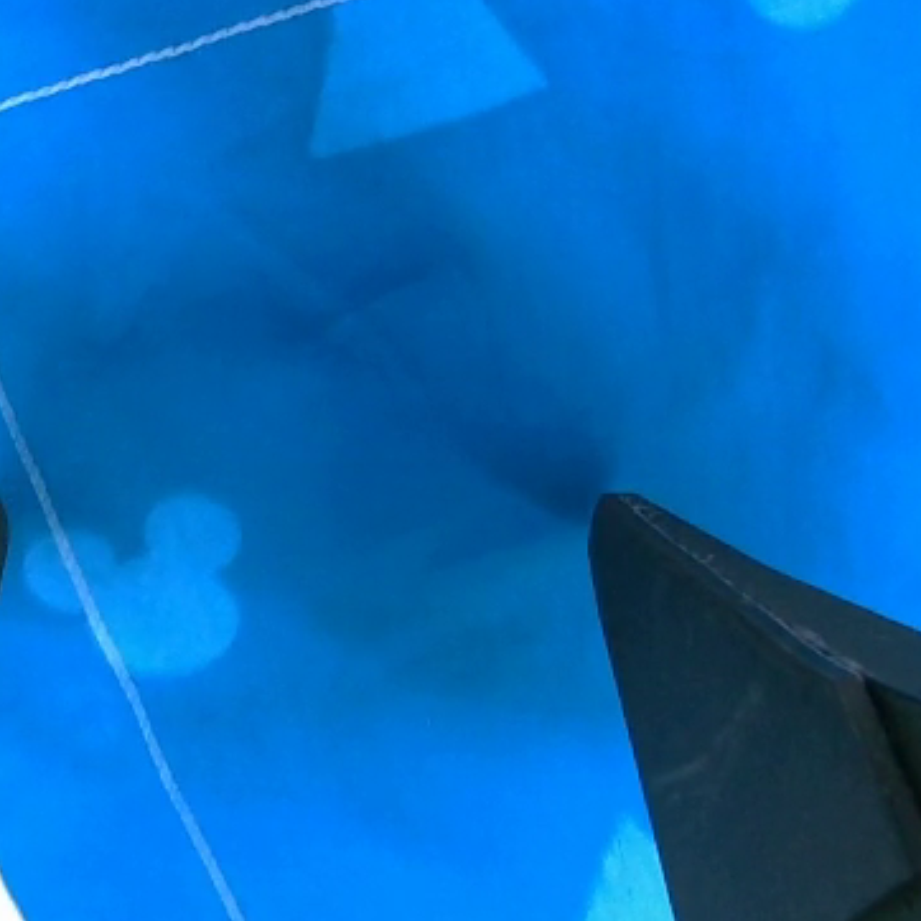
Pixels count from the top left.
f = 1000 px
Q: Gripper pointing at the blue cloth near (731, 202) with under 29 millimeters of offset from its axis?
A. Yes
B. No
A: B. No
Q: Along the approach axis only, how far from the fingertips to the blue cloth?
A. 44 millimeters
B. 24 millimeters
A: B. 24 millimeters
